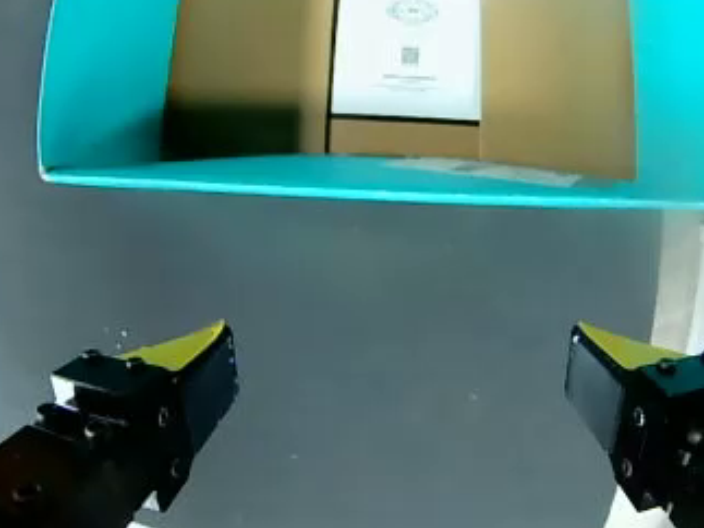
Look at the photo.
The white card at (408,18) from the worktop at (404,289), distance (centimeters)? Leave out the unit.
21.1
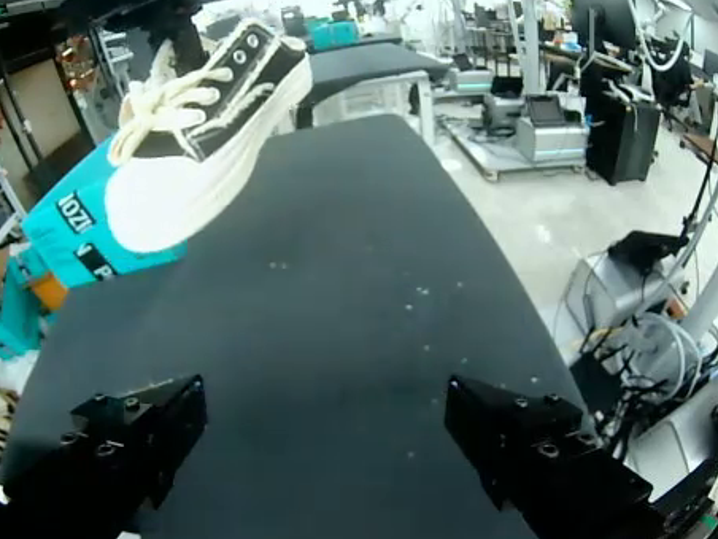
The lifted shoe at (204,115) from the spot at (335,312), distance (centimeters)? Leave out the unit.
21.9
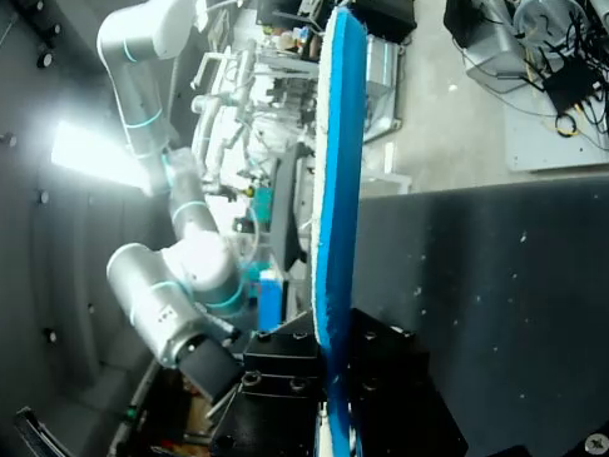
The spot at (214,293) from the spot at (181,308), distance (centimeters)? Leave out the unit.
7.3
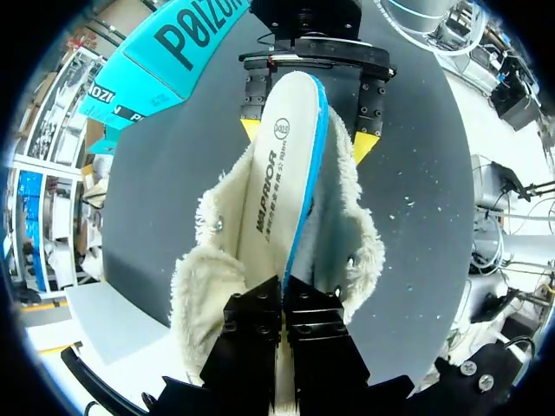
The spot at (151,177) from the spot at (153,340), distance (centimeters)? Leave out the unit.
24.8
